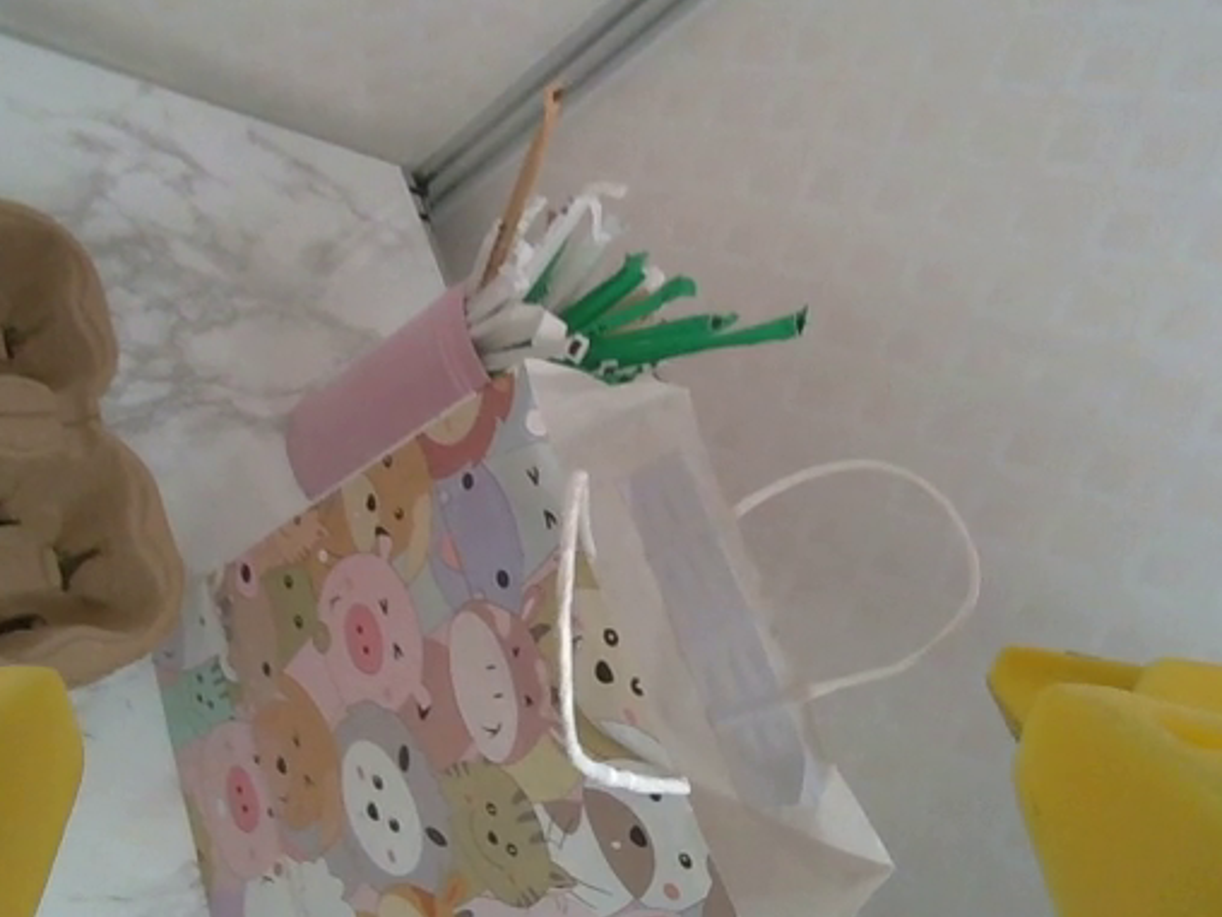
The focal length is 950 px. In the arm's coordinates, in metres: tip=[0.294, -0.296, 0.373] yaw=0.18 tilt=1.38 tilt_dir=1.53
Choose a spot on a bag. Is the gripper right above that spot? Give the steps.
Bag: at (472, 725)
Spot straight below the gripper: left of the picture
Error right in the picture ≈ 0.141 m
Error up in the picture ≈ 0.106 m
Picture right, in the arm's axes = (cos(yaw), sin(yaw)) = (cos(0.18), sin(0.18)) = (0.984, 0.179)
Picture up, in the arm's axes = (-sin(yaw), cos(yaw)) = (-0.179, 0.984)
Move = error right · picture right + error up · picture up = 0.141 · (0.984, 0.179) + 0.106 · (-0.179, 0.984) = (0.120, 0.130) m
Goal = tip + move = (0.294, -0.296) + (0.120, 0.130) = (0.414, -0.166) m
Distance to move = √(0.120² + 0.130²) = 0.177 m
Lined up (within 0.02 m)? 0.177 ≥ 0.02, so no
